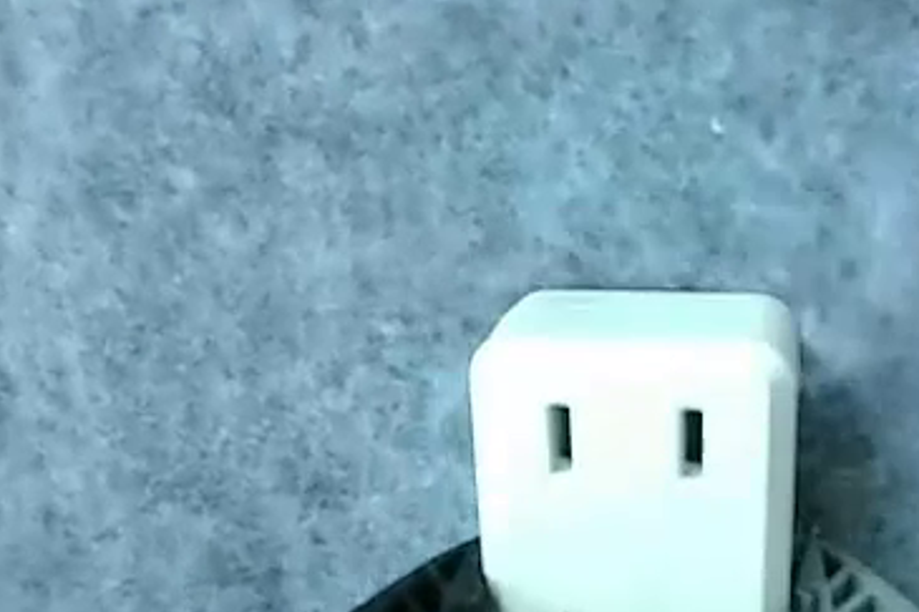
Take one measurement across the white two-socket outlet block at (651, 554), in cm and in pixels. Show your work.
True size: about 3.1 cm
Edge pixels: (482, 554), (789, 554)
Size in the image = 789 - 482 = 307 px
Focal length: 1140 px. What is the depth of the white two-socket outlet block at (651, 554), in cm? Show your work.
Distance = focal length * true size / size in the image = 1140 * 3.1 / 307 = 11.5 cm
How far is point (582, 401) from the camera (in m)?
0.106
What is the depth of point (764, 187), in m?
0.111
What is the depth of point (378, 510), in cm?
12.9
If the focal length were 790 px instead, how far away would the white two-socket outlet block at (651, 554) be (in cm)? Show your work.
Distance = focal length * true size / size in the image = 790 * 3.1 / 307 = 8.0 cm
